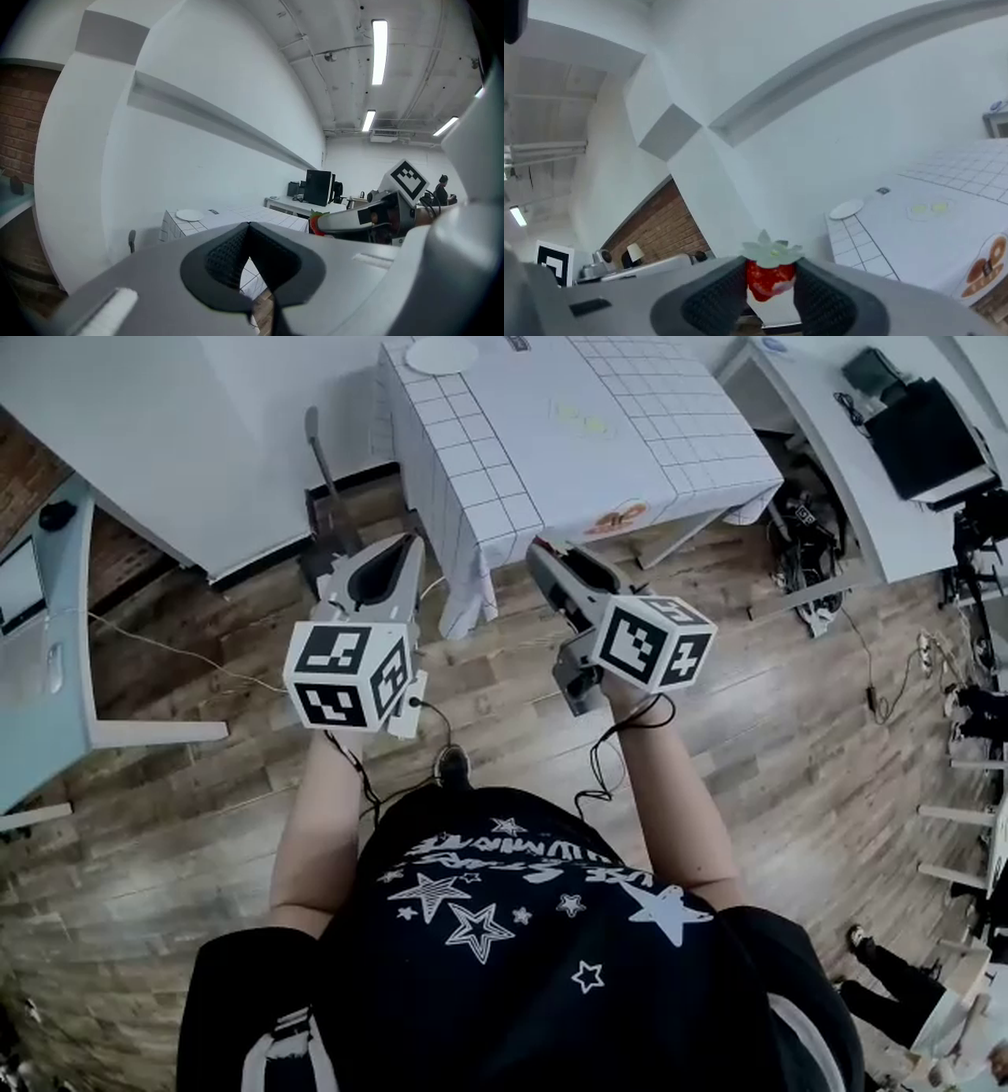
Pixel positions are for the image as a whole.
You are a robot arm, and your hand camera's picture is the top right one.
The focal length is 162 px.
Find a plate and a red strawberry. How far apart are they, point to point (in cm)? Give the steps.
Plate: at (845, 210), depth ≈ 65.0 cm
Red strawberry: at (773, 280), depth ≈ 9.4 cm
Offset in the image plane ≈ 32.6 cm
Depth offset = 65.0 - 9.4 = 55.6 cm
Distance = sqrt(offset in the image plane^2 + depth offset^2) = sqrt(32.6^2 + 55.6^2) = 64.5 cm
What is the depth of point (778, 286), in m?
0.094
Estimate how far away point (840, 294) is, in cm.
6.3
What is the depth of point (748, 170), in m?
1.005
